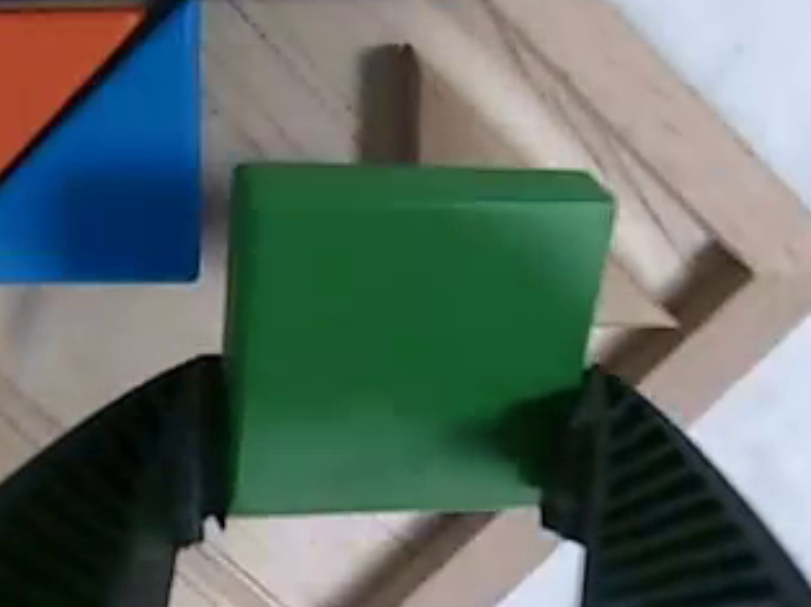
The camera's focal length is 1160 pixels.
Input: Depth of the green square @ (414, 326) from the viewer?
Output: 11.8 cm.
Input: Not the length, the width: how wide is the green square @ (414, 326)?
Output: 3.8 cm.
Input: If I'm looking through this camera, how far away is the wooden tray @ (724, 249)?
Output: 15.4 cm.
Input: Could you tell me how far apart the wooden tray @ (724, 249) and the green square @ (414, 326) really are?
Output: 5.7 cm.
